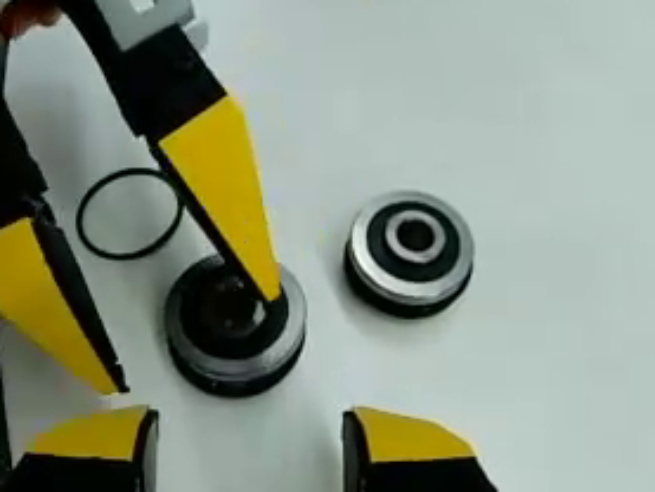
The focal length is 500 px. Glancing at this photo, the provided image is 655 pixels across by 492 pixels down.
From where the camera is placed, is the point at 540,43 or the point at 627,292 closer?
the point at 627,292

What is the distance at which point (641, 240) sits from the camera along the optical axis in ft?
0.62

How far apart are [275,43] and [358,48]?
4.4 centimetres

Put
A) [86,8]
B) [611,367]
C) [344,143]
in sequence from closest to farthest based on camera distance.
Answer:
[86,8] < [611,367] < [344,143]

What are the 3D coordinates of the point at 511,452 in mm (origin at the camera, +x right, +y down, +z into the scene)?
(59, 66, 142)

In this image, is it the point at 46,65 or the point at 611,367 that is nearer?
the point at 611,367

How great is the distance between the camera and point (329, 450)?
0.14m

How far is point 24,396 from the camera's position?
0.450ft

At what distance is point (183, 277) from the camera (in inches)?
5.82

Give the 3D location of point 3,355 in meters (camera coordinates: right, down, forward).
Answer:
(-0.108, 0.042, 0.144)

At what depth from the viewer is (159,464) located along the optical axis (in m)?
0.13

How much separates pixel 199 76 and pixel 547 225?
148 millimetres

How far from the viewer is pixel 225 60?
236 millimetres

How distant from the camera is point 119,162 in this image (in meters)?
0.20

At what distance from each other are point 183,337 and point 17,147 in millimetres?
69

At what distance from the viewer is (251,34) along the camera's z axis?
0.817ft

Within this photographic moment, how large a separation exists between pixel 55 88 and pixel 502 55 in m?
0.24
